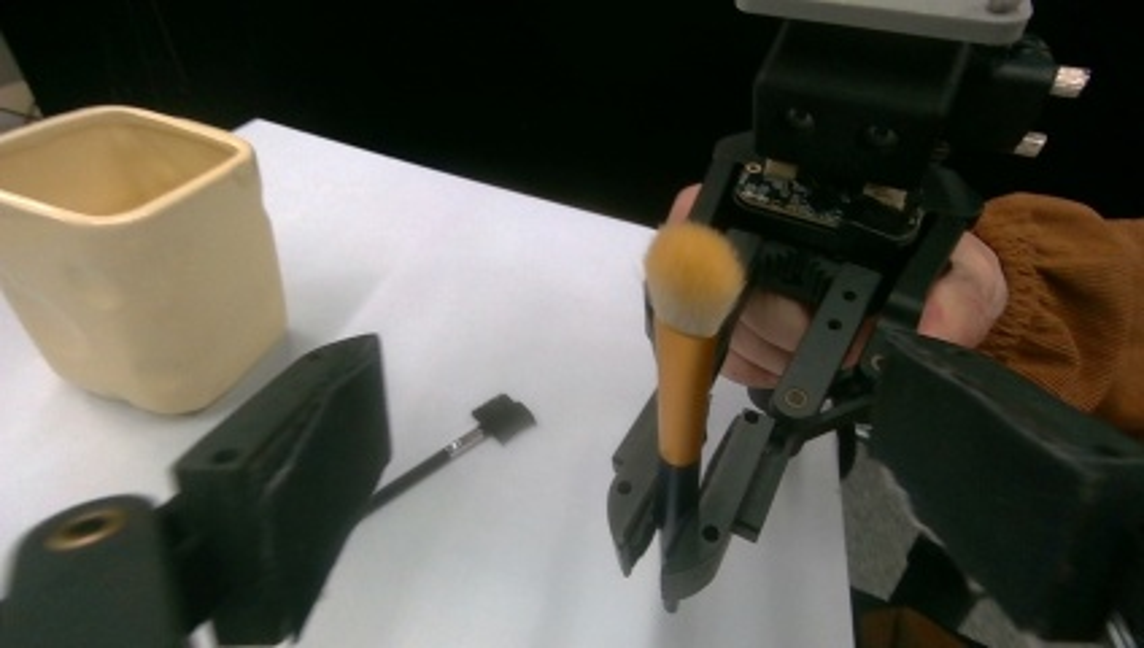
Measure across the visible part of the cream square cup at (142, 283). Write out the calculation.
Actual size ~ 13.1 cm
Edge pixels: (142, 112), (142, 406)
Size in the image = 406 - 112 = 294 px
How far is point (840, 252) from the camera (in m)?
0.155
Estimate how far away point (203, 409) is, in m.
0.273
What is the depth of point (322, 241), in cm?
39.2
